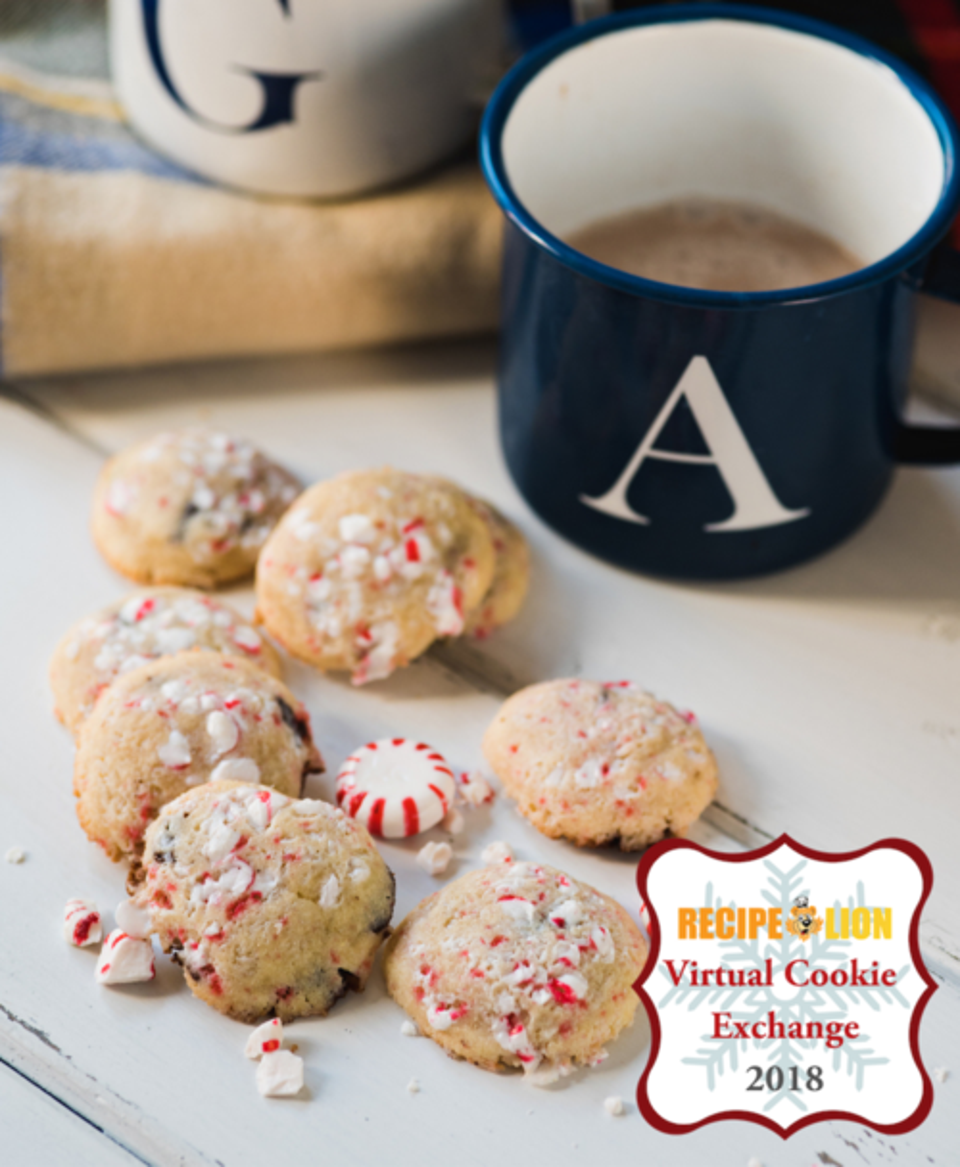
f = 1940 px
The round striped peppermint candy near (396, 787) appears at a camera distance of 40.7 centimetres.
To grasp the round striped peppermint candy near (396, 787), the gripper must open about 2.5 centimetres.
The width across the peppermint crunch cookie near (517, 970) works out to 4.8 centimetres.
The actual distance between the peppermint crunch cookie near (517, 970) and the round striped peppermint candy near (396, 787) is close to 5.6 centimetres.
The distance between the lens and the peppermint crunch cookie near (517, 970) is 36.6 centimetres.
